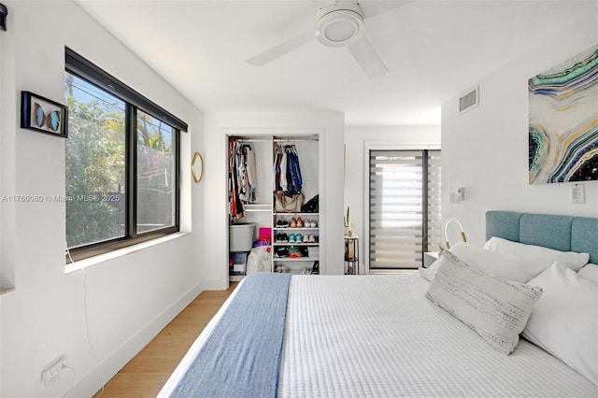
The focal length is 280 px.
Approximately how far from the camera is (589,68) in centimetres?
153

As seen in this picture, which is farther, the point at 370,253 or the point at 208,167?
the point at 370,253

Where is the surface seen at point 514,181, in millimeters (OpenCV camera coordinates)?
(1669, -134, 2139)

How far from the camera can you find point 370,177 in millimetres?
4430

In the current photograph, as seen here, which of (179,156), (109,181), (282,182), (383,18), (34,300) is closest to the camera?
(34,300)

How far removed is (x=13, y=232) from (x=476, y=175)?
3290mm

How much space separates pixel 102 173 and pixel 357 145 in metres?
3.43

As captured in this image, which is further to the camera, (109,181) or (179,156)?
(179,156)

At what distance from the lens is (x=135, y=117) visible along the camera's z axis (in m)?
2.34

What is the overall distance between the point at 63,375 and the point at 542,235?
291 centimetres

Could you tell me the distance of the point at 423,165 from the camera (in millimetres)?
4391

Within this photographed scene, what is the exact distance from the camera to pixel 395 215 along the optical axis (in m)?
4.43

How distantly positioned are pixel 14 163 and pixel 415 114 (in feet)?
12.6

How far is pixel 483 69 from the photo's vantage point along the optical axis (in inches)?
92.1

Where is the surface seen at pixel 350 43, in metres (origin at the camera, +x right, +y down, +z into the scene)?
(0.29, -0.87, 1.54)

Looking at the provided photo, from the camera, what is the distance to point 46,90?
141 centimetres

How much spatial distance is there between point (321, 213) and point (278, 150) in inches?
43.5

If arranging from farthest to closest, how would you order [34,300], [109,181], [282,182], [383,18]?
[282,182] → [109,181] → [383,18] → [34,300]

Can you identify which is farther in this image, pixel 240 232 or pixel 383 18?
pixel 240 232

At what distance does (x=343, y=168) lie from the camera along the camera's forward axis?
3.62 metres

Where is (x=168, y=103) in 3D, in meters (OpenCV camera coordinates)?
(-1.28, -0.94, 2.72)

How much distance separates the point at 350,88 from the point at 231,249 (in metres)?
2.55

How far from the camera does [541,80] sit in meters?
1.85
